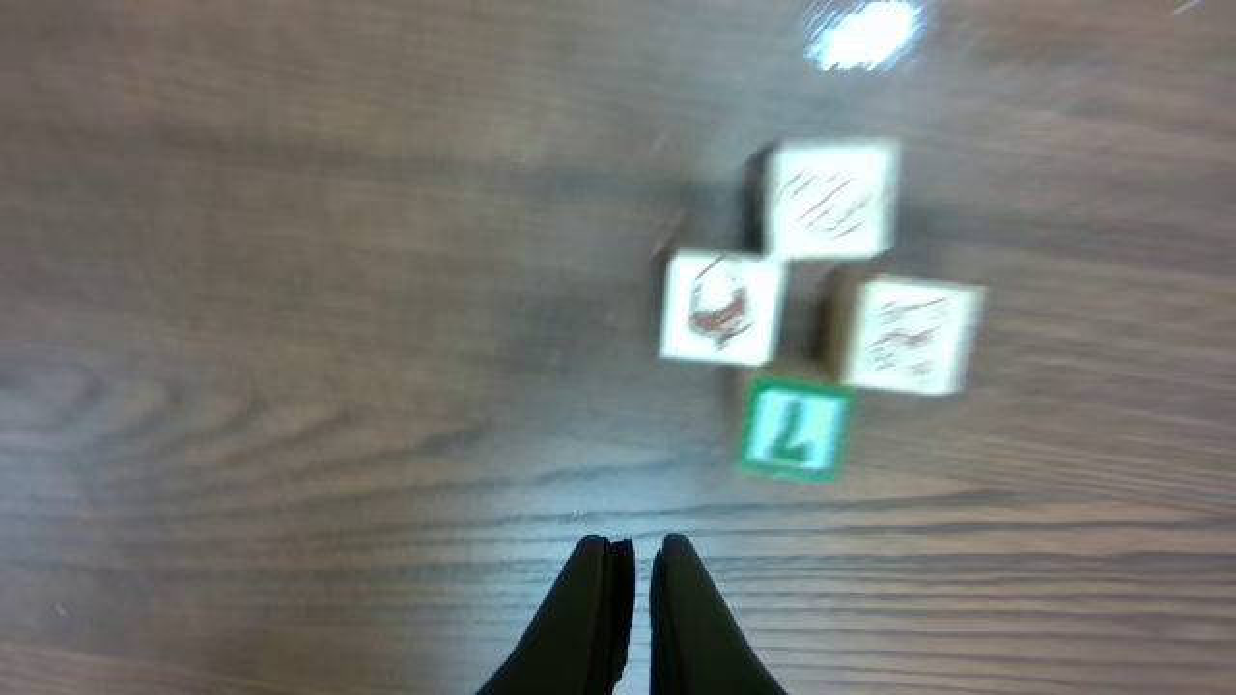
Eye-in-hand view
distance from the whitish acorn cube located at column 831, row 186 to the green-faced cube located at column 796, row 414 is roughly 63 millimetres
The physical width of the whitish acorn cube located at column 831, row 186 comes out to 34 millimetres.
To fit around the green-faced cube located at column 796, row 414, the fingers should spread 29 millimetres.
